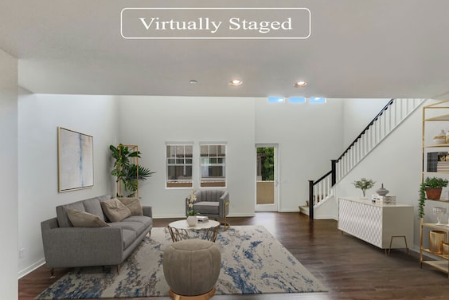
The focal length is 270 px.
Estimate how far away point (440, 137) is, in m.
3.727
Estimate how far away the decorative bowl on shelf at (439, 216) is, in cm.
372.7
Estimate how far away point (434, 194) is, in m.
3.715
